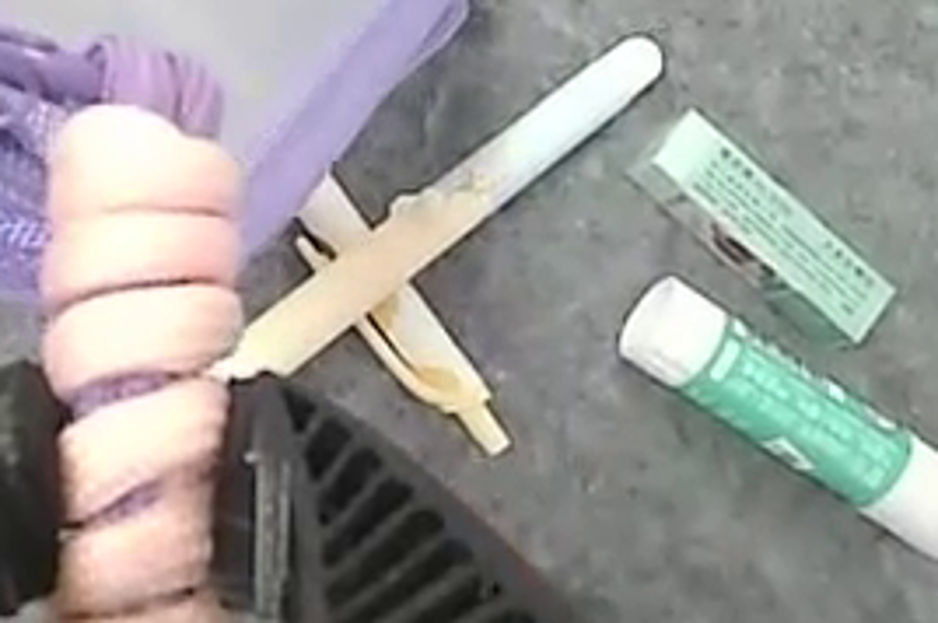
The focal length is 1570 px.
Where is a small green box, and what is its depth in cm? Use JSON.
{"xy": [768, 229], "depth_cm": 33.7}
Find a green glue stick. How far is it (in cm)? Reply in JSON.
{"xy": [810, 421], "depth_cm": 32.3}
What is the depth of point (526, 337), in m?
0.333
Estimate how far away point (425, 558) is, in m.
0.103
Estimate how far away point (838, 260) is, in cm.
33.8
